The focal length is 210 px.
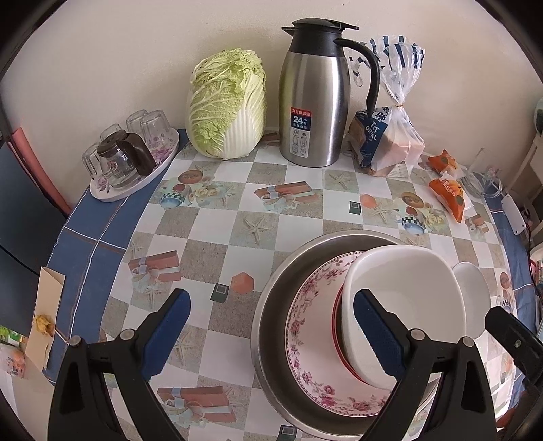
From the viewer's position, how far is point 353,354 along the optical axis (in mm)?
114

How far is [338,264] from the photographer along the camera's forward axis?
0.216 meters

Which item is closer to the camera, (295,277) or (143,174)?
(295,277)

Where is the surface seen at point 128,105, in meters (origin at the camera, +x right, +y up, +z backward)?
(-0.405, 0.363, -0.405)

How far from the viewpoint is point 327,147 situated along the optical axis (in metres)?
0.340

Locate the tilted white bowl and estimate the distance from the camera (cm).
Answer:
(407, 288), 15.6 cm

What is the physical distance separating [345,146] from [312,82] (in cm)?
19.4

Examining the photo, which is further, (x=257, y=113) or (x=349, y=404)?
(x=257, y=113)

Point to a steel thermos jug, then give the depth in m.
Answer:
[315, 98], 0.267 m

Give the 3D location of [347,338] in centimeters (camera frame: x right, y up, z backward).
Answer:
(4.9, -6.7, -11.4)

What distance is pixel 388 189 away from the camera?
0.338m

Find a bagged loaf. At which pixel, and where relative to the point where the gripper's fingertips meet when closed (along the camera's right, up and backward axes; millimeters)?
(390, 135), offset (195, 194, -142)

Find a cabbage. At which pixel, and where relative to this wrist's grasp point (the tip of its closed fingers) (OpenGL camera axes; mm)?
(227, 105), offset (-65, 229, -138)

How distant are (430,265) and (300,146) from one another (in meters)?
0.288

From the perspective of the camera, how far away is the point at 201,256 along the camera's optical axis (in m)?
0.283

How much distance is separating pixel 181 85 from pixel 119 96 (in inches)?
8.52

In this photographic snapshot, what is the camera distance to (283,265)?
0.211 metres

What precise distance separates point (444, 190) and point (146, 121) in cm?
65.0

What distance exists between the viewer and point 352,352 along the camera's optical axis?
114 millimetres

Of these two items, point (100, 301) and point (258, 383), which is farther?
point (100, 301)

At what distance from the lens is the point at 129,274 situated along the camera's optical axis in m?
0.267
